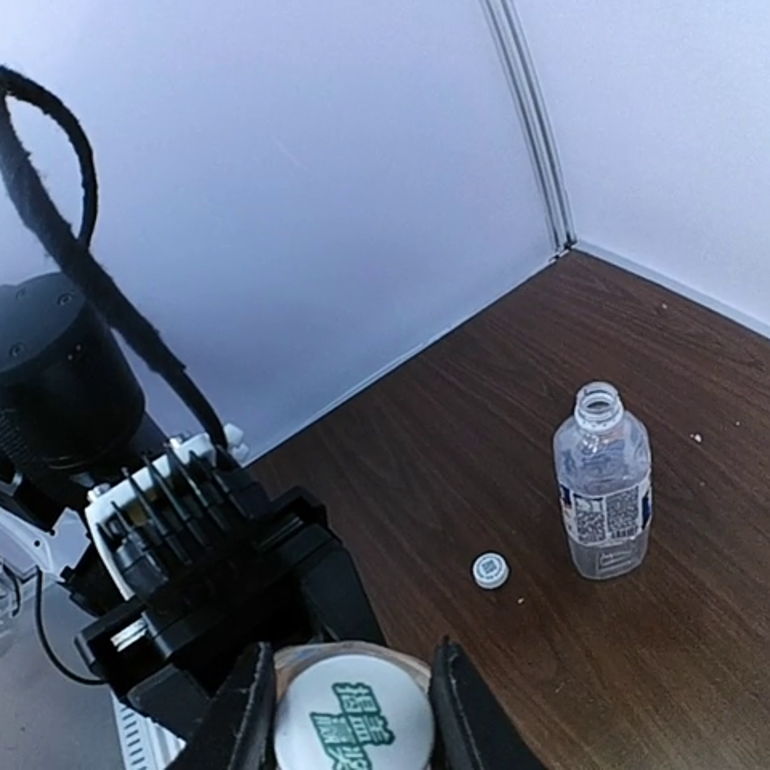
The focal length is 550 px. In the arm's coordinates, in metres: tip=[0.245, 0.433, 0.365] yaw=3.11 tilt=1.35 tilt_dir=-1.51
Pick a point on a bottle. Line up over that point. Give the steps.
Bottle: at (600, 445)
Going straight down, the gripper lands at: (351, 673)
Error right in the image ~ 0.098 m
Error up in the image ~ 0.183 m
Image right, in the arm's axes = (cos(yaw), sin(yaw)) = (cos(3.11), sin(3.11)) = (-1.000, 0.032)
Image up, in the arm's axes = (-sin(yaw), cos(yaw)) = (-0.032, -1.000)
Move = error right * image right + error up * image up = 0.098 * (-1.000, 0.032) + 0.183 * (-0.032, -1.000) = (-0.104, -0.180) m
Target = tip + move = (0.245, 0.433) + (-0.104, -0.180) = (0.141, 0.253) m
Distance to move = sqrt((-0.104)**2 + (-0.180)**2) = 0.208 m
Lined up already (within 0.02 m)? 0.208 >= 0.02, so no
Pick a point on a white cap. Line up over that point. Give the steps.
White cap: at (355, 709)
Going straight down, the gripper lands at: (351, 673)
Error right in the image ~ 0.002 m
Error up in the image ~ -0.010 m
Image right, in the arm's axes = (cos(yaw), sin(yaw)) = (cos(3.11), sin(3.11)) = (-1.000, 0.032)
Image up, in the arm's axes = (-sin(yaw), cos(yaw)) = (-0.032, -1.000)
Move = error right * image right + error up * image up = 0.002 * (-1.000, 0.032) + (-0.010) * (-0.032, -1.000) = (-0.002, 0.010) m
Target = tip + move = (0.245, 0.433) + (-0.002, 0.010) = (0.243, 0.443) m
Distance to move = sqrt((-0.002)**2 + 0.010**2) = 0.010 m
Lined up already (within 0.02 m)? 0.010 < 0.02, so yes
